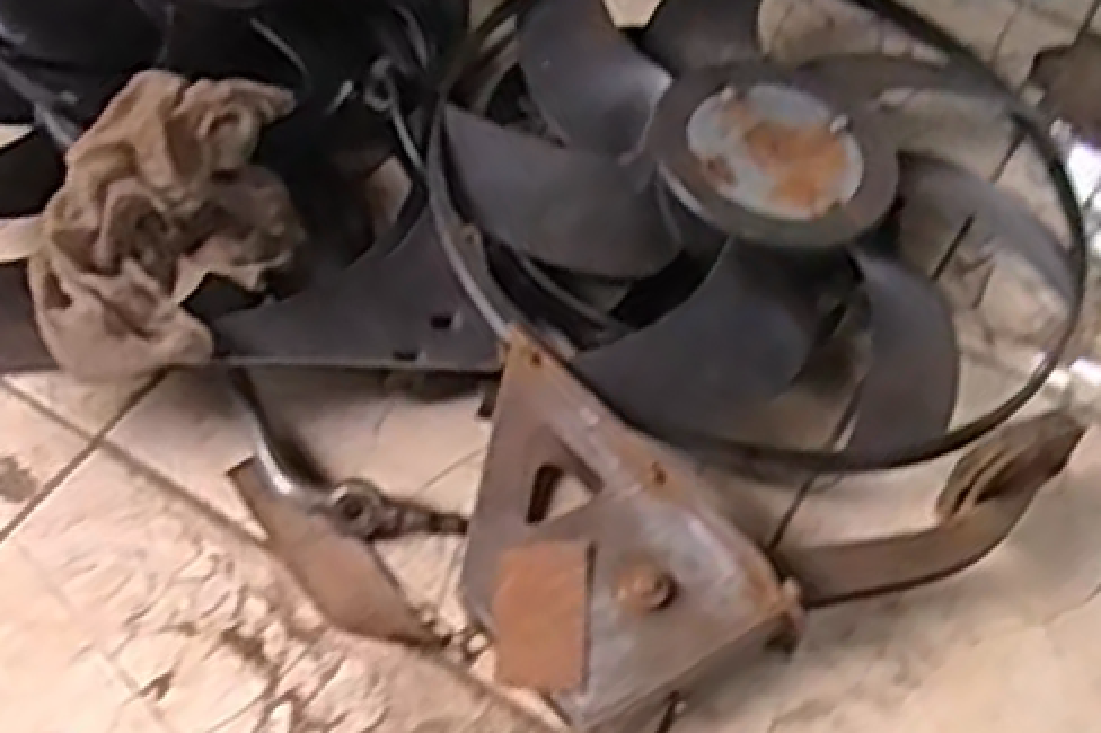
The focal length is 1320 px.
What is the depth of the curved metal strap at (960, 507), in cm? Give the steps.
Endpoints: (795, 582), (1086, 428)
True size ≈ 19.6 cm
Size in the image = √((1086 - 795)² + (582 - 428)²) = 329 px
Depth = focal length · true size / size in the image = 1320 · 19.6 / 329 = 78.6 cm
